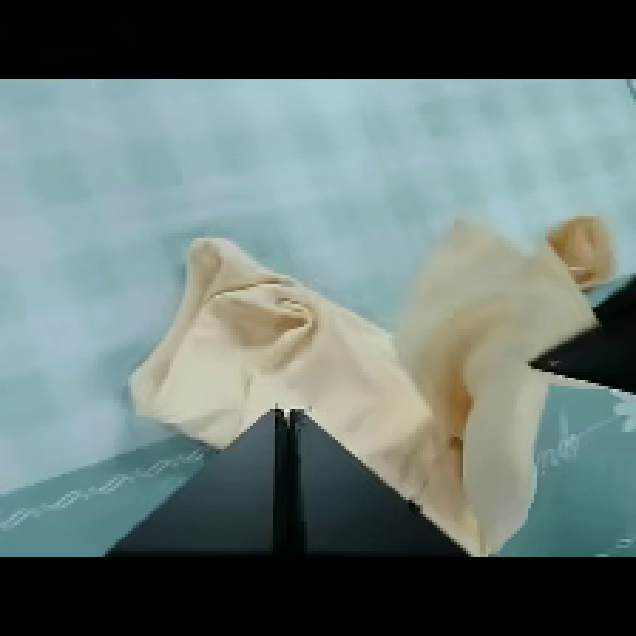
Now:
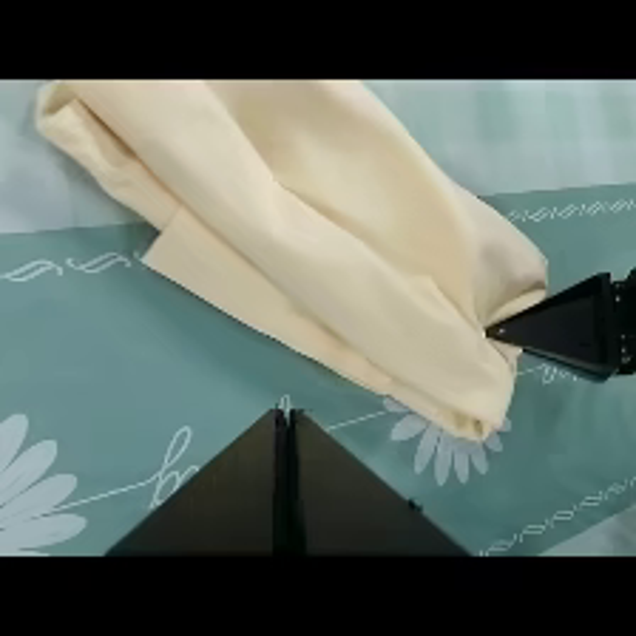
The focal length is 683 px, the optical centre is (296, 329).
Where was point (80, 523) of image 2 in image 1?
out of view
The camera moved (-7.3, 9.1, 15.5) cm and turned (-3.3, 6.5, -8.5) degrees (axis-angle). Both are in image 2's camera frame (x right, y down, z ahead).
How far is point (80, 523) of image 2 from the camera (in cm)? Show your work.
In image 1: out of view, so can't triangulate
Depth ≈ 32.9 cm
